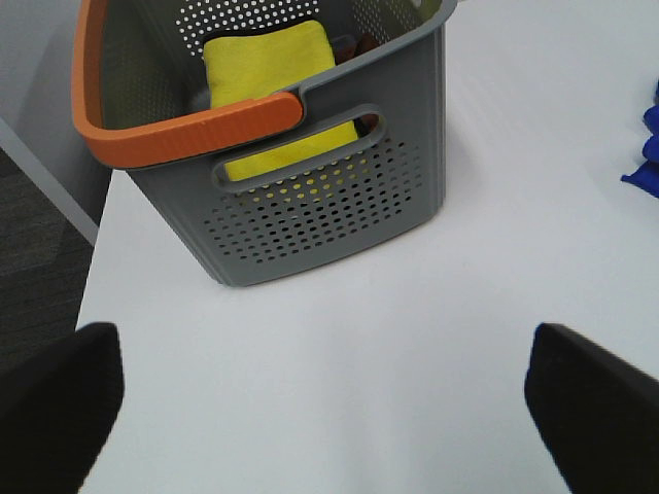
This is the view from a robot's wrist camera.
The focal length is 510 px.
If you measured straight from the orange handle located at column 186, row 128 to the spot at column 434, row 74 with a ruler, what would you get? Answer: Close to 0.150 meters.
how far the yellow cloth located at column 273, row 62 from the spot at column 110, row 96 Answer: 0.208 meters
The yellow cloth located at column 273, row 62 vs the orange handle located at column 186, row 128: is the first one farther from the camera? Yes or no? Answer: Yes
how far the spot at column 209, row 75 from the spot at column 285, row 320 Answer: roughly 0.290 meters
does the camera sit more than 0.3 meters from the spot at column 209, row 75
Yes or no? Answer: Yes
